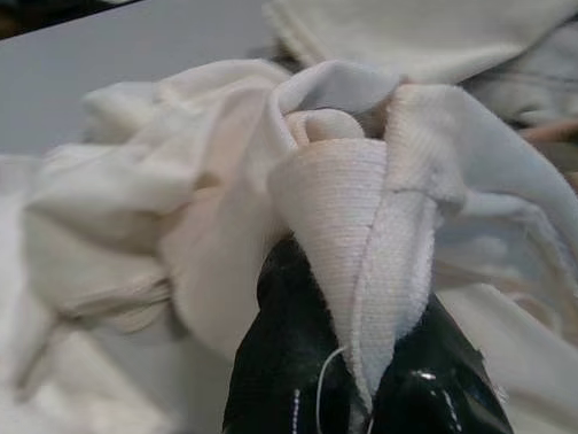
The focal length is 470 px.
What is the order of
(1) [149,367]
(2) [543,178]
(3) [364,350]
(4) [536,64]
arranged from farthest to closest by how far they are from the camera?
1. (4) [536,64]
2. (1) [149,367]
3. (2) [543,178]
4. (3) [364,350]

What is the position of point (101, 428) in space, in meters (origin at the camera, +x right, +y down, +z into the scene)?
(-0.063, 0.072, 0.157)

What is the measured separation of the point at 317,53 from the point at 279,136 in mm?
283

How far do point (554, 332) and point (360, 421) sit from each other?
78 millimetres

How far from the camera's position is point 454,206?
0.250ft

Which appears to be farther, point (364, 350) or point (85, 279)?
point (85, 279)

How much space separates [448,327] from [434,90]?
39 millimetres

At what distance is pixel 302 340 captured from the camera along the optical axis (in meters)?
0.06

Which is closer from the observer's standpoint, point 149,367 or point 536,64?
point 149,367

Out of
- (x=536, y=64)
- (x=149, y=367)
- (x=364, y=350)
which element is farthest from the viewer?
(x=536, y=64)

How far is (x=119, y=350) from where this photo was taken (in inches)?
7.49

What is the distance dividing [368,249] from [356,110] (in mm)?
57

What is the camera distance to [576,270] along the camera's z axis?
0.10 m

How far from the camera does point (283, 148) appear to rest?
89mm

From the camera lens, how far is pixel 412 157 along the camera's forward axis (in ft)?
0.22

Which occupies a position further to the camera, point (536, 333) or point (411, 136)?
point (536, 333)

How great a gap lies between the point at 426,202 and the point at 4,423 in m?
0.15

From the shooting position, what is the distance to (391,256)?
0.06 meters

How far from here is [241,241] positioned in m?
0.10

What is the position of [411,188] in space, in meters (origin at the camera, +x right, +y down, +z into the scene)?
(0.017, -0.004, 0.065)

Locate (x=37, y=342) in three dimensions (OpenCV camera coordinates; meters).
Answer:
(-0.100, 0.050, 0.185)

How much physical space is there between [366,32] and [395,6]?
0.03 meters

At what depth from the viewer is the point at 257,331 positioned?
6.6cm
